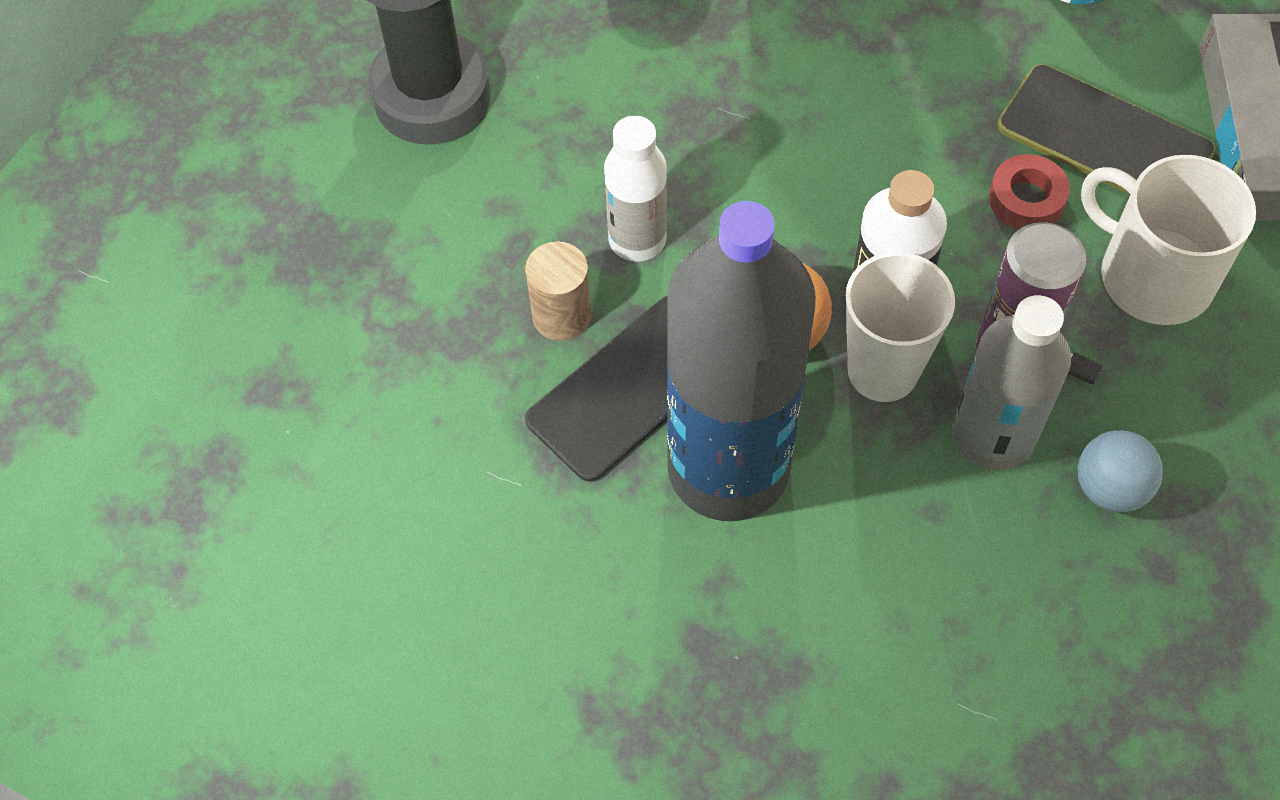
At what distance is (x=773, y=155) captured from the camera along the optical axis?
132.1 cm

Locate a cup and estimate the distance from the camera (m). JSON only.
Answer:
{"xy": [894, 313], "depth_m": 1.208}

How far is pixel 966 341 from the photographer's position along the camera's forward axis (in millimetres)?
1240

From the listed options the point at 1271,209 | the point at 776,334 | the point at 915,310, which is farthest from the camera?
the point at 1271,209

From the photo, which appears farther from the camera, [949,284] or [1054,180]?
[1054,180]

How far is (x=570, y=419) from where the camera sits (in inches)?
47.47

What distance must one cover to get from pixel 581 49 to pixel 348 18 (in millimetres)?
198

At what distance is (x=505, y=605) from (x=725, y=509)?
0.166m

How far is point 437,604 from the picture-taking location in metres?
1.151

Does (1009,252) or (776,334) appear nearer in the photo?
(776,334)

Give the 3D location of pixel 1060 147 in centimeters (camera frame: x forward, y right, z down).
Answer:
(131.0, 33.0, -19.8)

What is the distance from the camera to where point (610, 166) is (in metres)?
1.194

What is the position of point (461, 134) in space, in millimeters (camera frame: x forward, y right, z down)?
(1327, -142, -211)

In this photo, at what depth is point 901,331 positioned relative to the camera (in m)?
1.221

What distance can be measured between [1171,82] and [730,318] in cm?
58.4

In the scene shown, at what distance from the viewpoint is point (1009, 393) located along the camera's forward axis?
1.093 m

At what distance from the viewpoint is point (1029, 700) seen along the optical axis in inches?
43.81

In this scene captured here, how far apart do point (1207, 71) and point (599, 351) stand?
0.548 m

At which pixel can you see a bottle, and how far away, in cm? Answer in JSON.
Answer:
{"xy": [736, 366], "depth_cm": 97.5}
